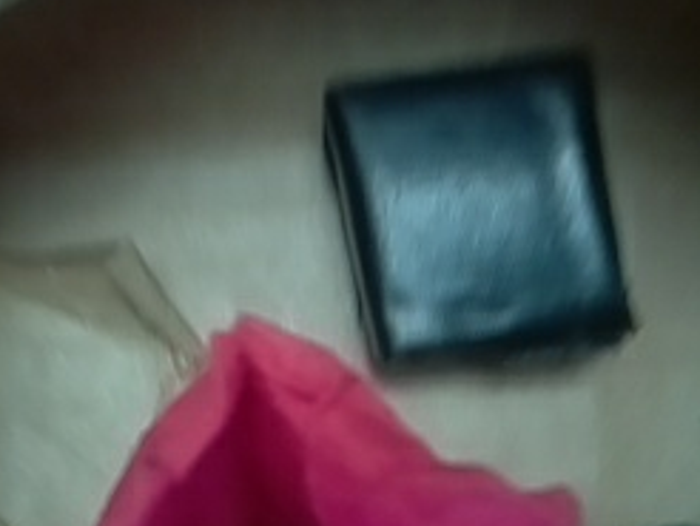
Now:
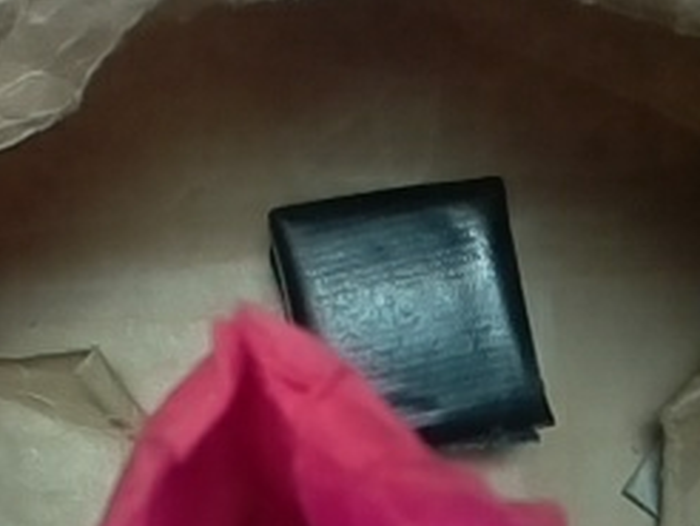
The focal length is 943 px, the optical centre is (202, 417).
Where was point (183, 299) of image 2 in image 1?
[225, 190]
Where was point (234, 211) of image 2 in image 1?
[285, 90]
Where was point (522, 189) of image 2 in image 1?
[611, 65]
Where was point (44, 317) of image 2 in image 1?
[71, 207]
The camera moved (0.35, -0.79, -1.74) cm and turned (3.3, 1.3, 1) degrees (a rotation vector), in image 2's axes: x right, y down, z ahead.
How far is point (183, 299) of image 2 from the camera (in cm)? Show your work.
Match in image 1: (225, 190)
Lens distortion: small
With the camera's turn undone = (225, 190) rotated by (-3.3, -1.3, -1) degrees = (200, 247)
Shift in y = 247 − 299 = -52 px
Pixels from centre = 247 − 417 = -170 px
Depth = (focal length × move down − pixels from centre × move ahead) ÷ shift = (943 × (-0.79) − (-170) × (-1.74)) ÷ (-52) = (-744.97 − 295.8) ÷ (-52) = -1040.77 ÷ (-52) = 20.0 cm
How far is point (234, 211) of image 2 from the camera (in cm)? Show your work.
Match in image 1: (285, 90)
Lens distortion: small
With the camera's turn undone = (285, 90) rotated by (-3.3, -1.3, -1) degrees = (257, 149)
Shift in y = 149 − 211 = -62 px
Pixels from centre = 149 − 417 = -268 px
Depth = (focal length × move down − pixels from centre × move ahead) ÷ shift = (943 × (-0.79) − (-268) × (-1.74)) ÷ (-62) = (-744.97 − 466.32) ÷ (-62) = -1211.29 ÷ (-62) = 19.5 cm
